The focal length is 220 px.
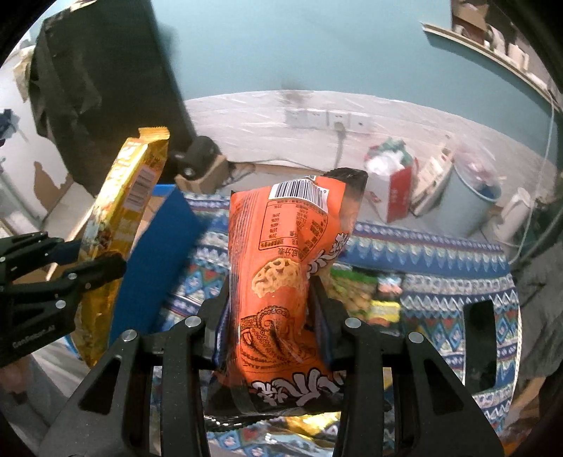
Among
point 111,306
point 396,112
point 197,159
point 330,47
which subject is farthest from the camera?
point 197,159

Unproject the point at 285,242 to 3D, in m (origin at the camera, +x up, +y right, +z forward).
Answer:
(-0.007, 0.006, 0.100)

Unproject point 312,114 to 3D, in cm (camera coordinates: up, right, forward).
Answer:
(44.4, 15.7, 75.9)

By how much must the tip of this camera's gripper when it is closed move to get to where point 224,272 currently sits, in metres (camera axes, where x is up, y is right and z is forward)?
(-0.034, -0.077, 0.206)

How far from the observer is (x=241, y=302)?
89 millimetres

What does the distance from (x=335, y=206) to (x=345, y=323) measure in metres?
0.069

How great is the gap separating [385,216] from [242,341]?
80.2 cm

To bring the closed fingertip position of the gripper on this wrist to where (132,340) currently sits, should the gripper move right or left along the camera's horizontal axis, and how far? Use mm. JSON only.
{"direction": "left", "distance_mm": 53}

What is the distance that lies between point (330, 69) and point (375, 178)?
41.5 centimetres

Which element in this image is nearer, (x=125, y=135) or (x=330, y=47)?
(x=330, y=47)

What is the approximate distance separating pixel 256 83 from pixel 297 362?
2.949 feet

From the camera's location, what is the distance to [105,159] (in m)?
0.600

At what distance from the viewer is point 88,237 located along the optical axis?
0.118 m

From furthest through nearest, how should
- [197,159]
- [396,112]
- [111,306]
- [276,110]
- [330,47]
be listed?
1. [197,159]
2. [276,110]
3. [396,112]
4. [330,47]
5. [111,306]

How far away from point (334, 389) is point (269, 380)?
2.8cm

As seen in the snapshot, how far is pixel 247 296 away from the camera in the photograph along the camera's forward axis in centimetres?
9.0

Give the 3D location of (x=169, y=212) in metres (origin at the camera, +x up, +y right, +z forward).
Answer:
(0.023, -0.161, 0.312)

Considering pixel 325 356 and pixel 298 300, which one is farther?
pixel 298 300

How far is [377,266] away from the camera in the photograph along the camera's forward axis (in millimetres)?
312

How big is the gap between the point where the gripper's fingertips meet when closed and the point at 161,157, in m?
0.128

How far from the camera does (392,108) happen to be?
0.610 meters

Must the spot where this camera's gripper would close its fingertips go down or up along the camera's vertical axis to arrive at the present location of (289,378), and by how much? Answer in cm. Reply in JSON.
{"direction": "down", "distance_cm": 2.4}

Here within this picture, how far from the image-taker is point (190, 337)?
0.068 m

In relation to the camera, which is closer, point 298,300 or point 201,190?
point 298,300

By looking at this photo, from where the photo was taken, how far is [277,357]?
0.076 m

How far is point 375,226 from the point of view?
1.096 ft

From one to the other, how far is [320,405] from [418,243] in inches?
12.97
